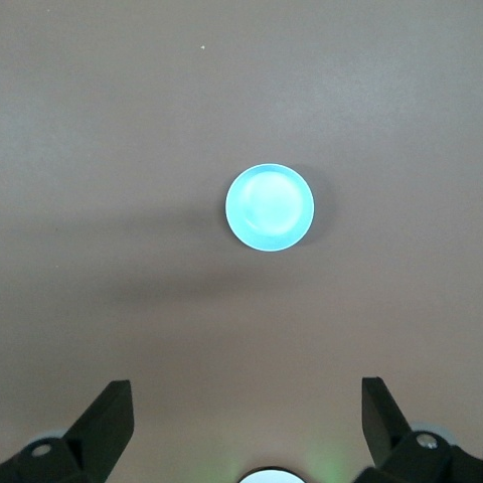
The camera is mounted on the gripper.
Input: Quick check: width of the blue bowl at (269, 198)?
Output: 4.9in
